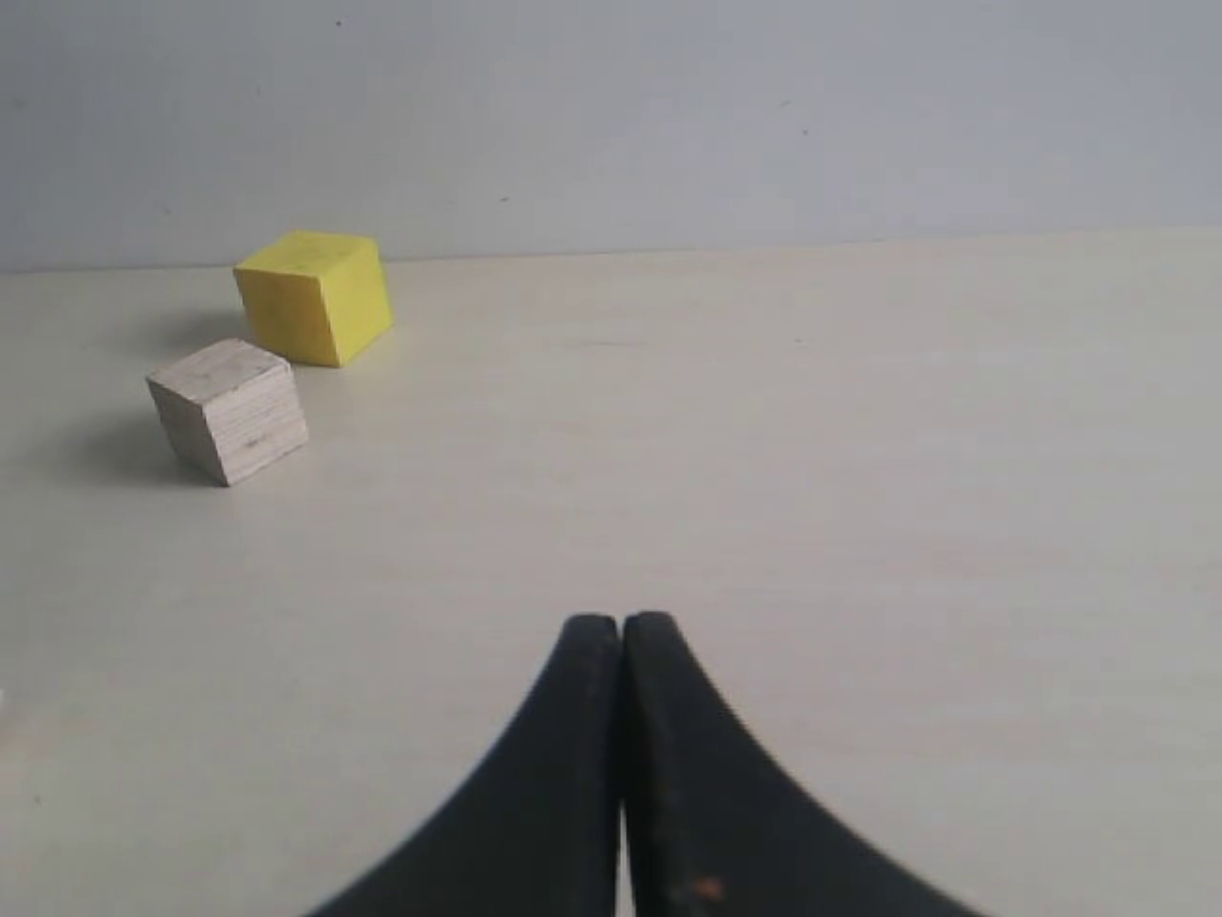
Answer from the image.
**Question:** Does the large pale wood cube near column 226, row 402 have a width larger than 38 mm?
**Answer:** Yes.

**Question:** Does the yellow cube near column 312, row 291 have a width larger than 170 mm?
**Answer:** No.

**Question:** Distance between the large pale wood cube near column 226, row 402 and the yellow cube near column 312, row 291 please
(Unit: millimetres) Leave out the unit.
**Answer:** 111

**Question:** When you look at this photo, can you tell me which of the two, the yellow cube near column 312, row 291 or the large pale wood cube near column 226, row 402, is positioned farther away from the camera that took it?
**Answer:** yellow cube

